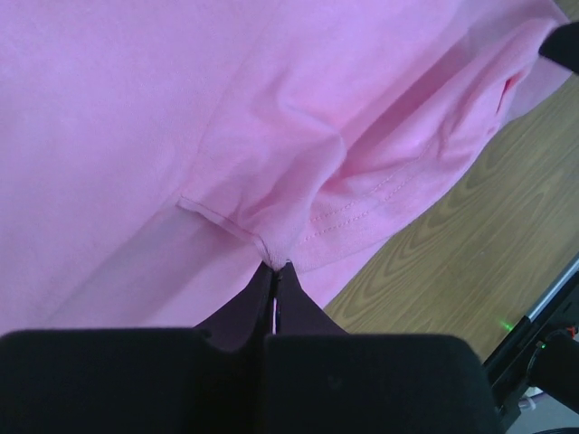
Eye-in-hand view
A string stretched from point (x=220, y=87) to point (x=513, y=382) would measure 421 mm.
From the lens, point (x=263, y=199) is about 161 mm away.
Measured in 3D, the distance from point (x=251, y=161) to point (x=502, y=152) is 202 mm.
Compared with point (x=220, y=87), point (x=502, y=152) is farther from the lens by 117 mm.
